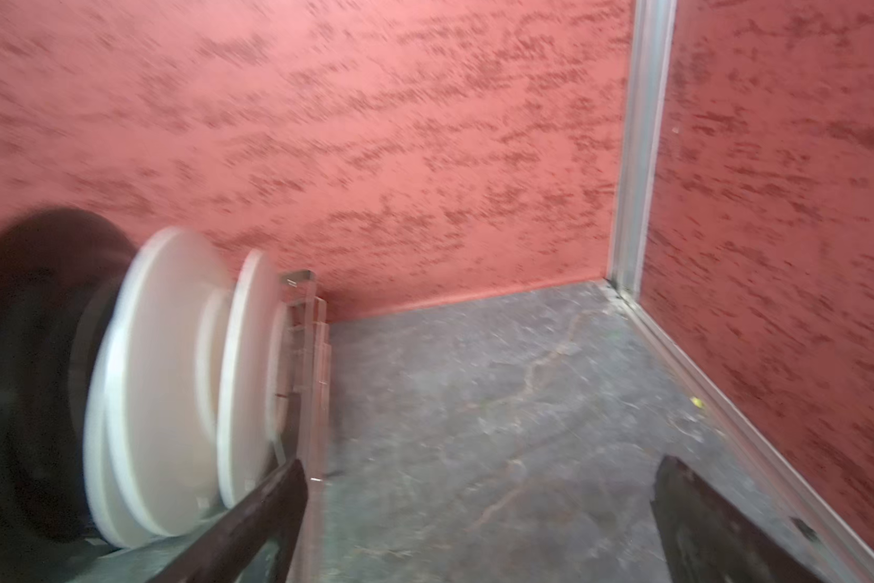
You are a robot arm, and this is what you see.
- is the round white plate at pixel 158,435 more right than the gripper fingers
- No.
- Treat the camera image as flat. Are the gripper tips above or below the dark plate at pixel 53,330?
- In the camera image, the gripper tips are below the dark plate at pixel 53,330.
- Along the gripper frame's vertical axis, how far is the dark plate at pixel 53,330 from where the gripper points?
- Move 0.031 m down.
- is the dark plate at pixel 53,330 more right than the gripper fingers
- No.
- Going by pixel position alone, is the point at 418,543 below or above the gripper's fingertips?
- In the camera image, the point at 418,543 is below the gripper's fingertips.
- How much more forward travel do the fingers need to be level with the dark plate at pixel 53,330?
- Estimated 0.114 m.
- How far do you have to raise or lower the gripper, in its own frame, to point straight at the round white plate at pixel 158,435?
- You'd move 0.073 m down.
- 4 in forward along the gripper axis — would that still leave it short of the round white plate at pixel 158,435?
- No.
